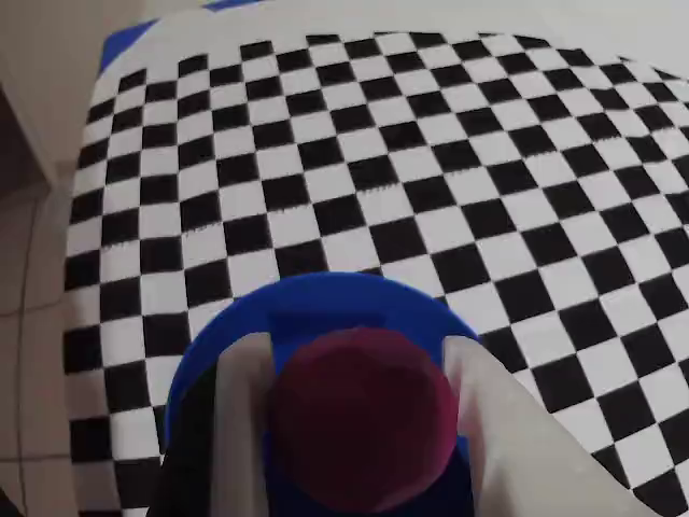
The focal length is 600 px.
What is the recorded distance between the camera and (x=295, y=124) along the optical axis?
299mm

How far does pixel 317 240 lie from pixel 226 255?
0.04 meters

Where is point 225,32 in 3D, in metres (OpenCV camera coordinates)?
(-0.108, -0.148, 0.358)

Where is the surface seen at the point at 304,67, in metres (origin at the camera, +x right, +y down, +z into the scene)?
(-0.049, -0.109, 0.329)

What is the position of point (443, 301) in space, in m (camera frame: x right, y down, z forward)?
(0.022, 0.019, 0.234)

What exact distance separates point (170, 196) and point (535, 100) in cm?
19.7

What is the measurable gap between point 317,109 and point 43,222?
4.469 feet

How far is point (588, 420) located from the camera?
0.20 metres

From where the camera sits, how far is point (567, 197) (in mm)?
263

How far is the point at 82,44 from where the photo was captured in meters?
1.04

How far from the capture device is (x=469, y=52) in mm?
332

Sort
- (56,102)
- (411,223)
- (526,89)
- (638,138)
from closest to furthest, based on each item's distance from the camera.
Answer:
(411,223), (638,138), (526,89), (56,102)

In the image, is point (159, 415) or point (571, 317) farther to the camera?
point (571, 317)

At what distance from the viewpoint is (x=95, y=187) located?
27.6cm

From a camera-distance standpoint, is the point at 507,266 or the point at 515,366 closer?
the point at 515,366

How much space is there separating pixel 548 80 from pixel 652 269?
0.13 metres

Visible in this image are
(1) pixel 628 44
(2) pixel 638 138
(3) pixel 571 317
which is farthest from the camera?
(1) pixel 628 44

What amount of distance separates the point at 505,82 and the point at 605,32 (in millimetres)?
103

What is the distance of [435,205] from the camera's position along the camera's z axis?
263 millimetres

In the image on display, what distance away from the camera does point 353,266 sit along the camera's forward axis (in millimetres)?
245

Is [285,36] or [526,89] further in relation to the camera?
[285,36]

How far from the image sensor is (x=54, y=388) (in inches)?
41.82

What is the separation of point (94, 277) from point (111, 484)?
0.329ft
